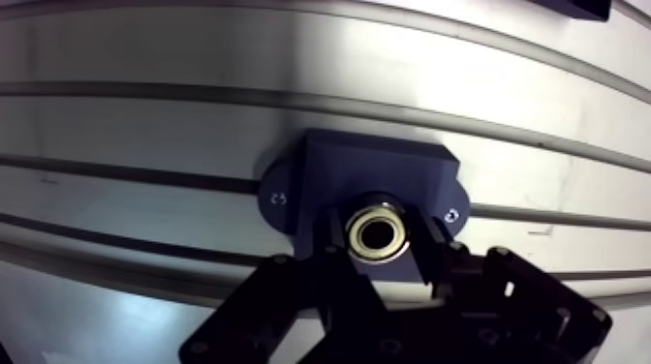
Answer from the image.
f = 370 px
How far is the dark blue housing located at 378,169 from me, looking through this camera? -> 174 mm
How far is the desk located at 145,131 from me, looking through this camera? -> 189 mm
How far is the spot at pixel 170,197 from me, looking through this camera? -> 206 mm
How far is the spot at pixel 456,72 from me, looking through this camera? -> 175 mm
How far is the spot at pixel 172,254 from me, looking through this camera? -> 224 mm
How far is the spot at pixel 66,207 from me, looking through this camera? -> 209 mm
